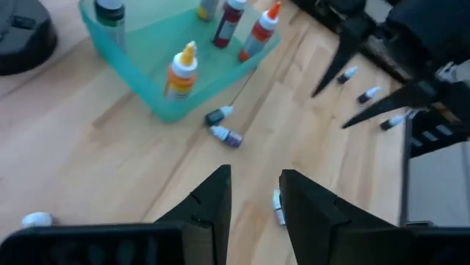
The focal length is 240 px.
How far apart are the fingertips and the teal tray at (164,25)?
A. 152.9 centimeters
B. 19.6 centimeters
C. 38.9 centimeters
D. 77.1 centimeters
C.
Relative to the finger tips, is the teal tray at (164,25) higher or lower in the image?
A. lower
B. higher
B.
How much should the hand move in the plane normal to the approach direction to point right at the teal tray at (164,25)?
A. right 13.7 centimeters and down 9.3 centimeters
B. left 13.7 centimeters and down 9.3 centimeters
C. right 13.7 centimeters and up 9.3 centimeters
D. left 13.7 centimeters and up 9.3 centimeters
D.
